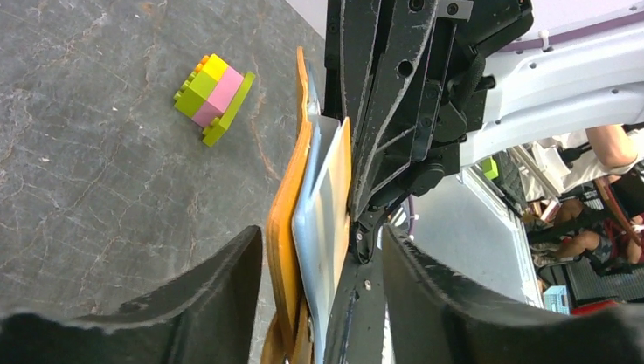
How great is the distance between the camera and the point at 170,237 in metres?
0.295

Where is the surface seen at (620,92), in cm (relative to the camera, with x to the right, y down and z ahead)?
(28.2, -8.4, 35.1)

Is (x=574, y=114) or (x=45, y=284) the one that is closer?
(x=45, y=284)

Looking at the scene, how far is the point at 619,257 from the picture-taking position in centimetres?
300.8

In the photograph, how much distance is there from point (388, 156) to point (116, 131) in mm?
218

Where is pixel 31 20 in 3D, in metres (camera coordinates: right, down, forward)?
(-0.228, -0.127, 0.297)

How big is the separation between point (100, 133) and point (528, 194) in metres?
1.246

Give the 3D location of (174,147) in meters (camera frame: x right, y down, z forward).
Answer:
(-0.130, -0.030, 0.335)

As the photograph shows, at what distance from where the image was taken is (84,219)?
0.847 ft

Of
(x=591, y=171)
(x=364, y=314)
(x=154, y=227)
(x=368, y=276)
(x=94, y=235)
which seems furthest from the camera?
(x=591, y=171)

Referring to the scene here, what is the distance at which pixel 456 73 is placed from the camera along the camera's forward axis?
0.307m

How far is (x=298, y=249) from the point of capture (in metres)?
0.103

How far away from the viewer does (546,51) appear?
1.061 ft

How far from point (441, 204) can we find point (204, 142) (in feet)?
1.467

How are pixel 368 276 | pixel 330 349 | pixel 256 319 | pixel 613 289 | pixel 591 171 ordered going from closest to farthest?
pixel 256 319
pixel 330 349
pixel 368 276
pixel 591 171
pixel 613 289

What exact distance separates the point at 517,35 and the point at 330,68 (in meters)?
0.161

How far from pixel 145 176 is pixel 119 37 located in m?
0.145

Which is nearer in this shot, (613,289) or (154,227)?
(154,227)

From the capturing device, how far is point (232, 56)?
0.452 m

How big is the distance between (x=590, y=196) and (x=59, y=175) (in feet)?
12.527

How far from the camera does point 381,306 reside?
0.419 meters

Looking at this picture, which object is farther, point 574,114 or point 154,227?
point 574,114

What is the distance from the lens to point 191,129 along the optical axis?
14.06 inches
